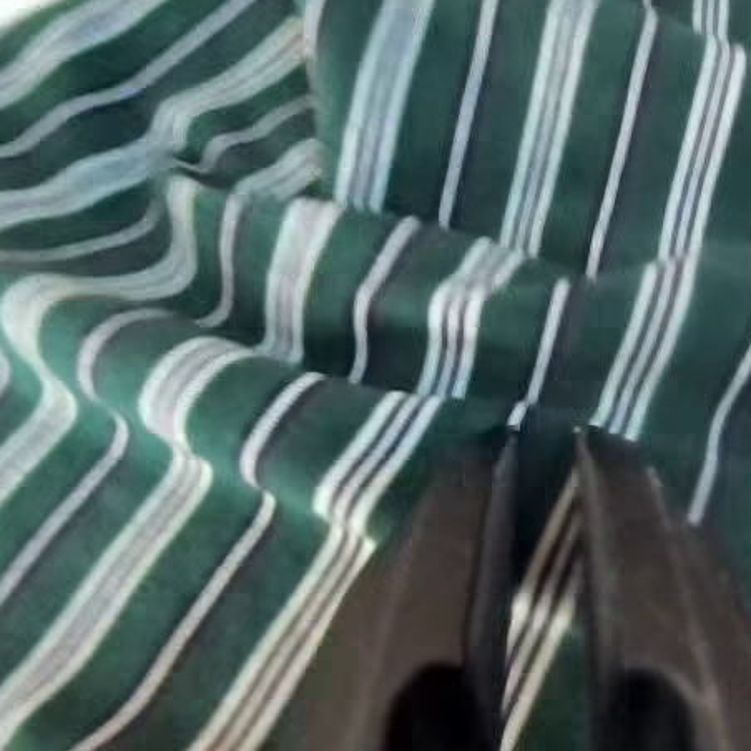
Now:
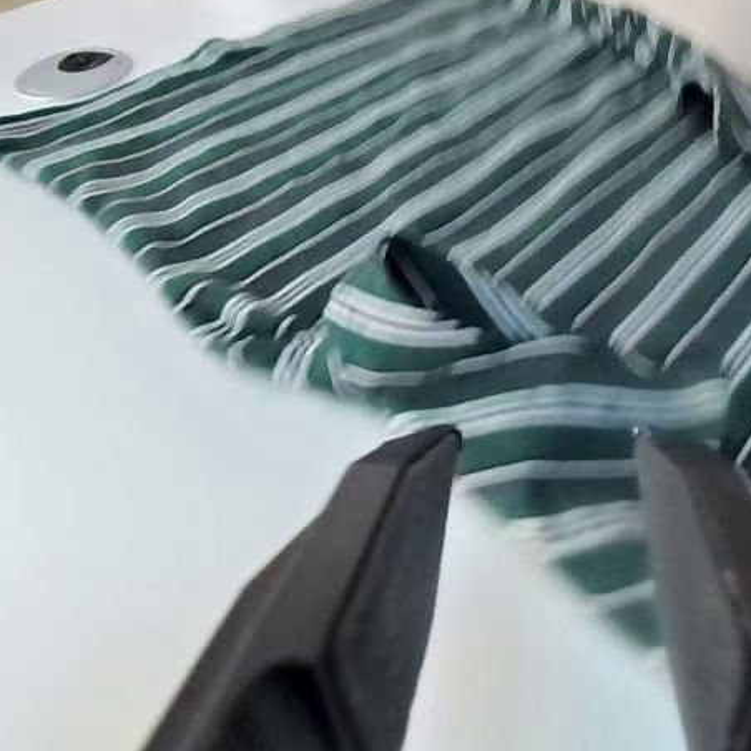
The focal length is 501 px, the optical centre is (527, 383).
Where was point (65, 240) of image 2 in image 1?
out of view
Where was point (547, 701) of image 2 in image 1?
out of view
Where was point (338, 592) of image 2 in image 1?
on the gripper
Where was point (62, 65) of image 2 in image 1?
out of view
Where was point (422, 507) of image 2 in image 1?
on the gripper
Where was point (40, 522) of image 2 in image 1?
out of view
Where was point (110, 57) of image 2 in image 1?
out of view
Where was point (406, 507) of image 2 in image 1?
on the gripper
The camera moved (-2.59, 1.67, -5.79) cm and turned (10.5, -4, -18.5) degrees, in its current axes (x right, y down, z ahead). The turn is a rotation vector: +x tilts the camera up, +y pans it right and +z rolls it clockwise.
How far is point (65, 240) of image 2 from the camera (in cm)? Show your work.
In image 1: out of view, so can't triangulate
Depth by eye ≈ 20.6 cm
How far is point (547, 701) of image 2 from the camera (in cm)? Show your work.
In image 1: out of view, so can't triangulate
Depth by eye ≈ 12.2 cm
